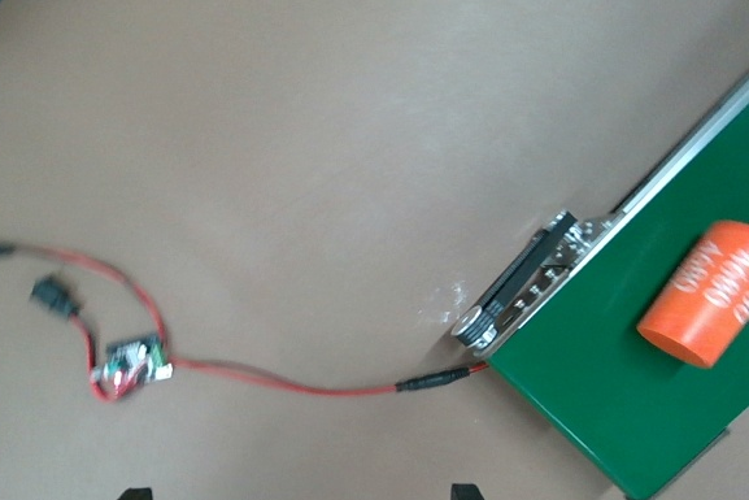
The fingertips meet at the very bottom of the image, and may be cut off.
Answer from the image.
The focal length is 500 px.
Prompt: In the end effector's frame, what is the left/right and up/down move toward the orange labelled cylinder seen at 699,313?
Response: Right 0.231 m, up 0.046 m.

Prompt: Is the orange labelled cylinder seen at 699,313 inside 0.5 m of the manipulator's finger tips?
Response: Yes.

